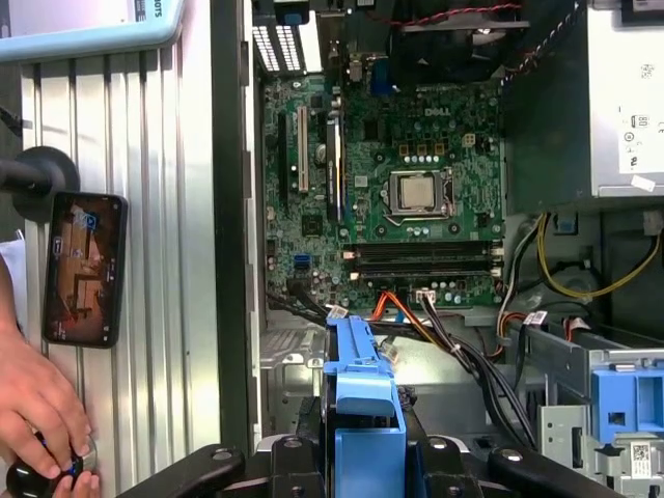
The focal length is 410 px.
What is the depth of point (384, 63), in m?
0.392
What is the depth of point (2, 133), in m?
0.462
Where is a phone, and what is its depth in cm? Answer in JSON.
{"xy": [86, 271], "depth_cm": 43.7}
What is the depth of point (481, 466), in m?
0.110
